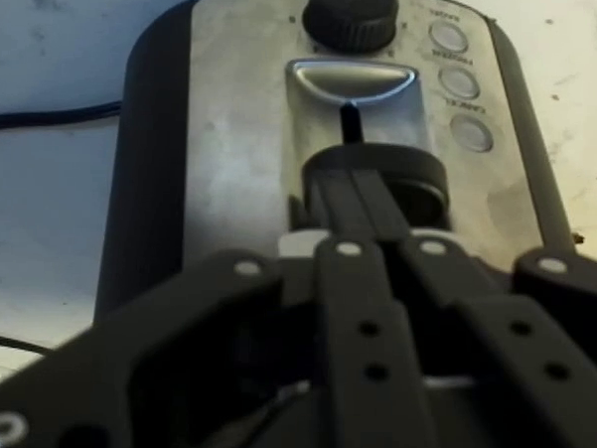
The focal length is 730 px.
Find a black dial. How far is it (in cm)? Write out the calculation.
Pixel: (352, 9)
Endpoints: (304, 7), (397, 15)
Span in pixels = √((397 - 304)² + (15 - 7)²) = 93 px
Physical span ≈ 2.8 cm
Depth = focal length × physical span / span in pixels = 730 × 2.8 / 93 = 22.0 cm
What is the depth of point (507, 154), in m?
0.21
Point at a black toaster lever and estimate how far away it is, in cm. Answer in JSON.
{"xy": [424, 171], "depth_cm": 18.3}
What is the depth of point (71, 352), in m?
0.10
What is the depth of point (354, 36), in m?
0.22
